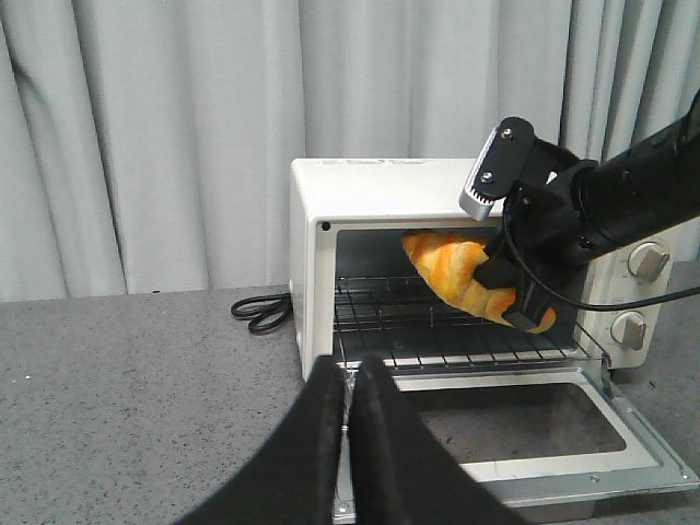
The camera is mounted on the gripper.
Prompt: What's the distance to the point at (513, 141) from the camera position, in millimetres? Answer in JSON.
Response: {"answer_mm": 356}

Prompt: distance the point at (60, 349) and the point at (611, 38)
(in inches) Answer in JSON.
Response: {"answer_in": 31.6}

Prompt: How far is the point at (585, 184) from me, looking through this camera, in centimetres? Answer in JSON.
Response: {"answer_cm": 35.4}

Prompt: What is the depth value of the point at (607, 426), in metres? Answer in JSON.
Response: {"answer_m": 0.486}

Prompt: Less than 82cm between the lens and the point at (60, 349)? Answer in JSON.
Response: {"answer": true}

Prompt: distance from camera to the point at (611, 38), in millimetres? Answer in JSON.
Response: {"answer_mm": 751}

